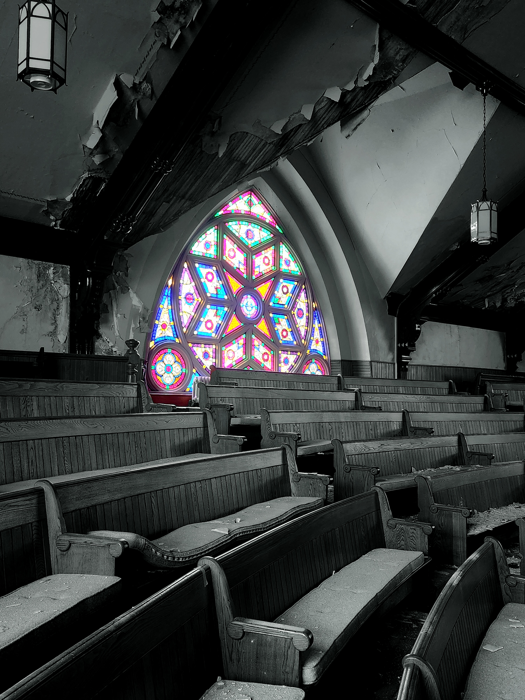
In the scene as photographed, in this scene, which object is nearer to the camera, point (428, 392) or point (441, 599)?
point (441, 599)

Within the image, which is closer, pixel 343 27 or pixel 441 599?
pixel 441 599

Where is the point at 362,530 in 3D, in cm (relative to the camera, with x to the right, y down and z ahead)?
(40, 72, 220)

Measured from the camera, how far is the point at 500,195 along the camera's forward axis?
6527 millimetres

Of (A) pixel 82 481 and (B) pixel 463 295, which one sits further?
(B) pixel 463 295

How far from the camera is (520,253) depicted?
7629mm

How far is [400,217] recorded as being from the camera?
6691 millimetres

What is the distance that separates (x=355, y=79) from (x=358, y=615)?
4.01m

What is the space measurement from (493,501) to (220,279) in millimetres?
4151

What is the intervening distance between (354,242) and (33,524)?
6.40 m

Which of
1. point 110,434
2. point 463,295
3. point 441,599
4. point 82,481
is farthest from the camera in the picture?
point 463,295

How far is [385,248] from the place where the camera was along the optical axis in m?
7.09

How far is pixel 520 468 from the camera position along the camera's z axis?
11.1 feet

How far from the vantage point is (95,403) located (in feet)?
10.5

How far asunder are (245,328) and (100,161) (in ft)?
10.2

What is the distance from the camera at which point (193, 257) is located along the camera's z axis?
20.4 feet

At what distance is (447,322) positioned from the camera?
834cm

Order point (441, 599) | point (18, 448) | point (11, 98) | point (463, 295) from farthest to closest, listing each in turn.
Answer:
point (463, 295)
point (11, 98)
point (18, 448)
point (441, 599)

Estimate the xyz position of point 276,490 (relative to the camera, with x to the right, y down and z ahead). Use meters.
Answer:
(0.06, 0.66, 2.60)

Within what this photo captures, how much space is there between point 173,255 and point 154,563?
4.41m

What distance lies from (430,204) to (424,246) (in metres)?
0.66

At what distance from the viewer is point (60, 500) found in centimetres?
160

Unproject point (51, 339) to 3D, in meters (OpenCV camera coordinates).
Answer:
(-1.69, -0.09, 4.41)
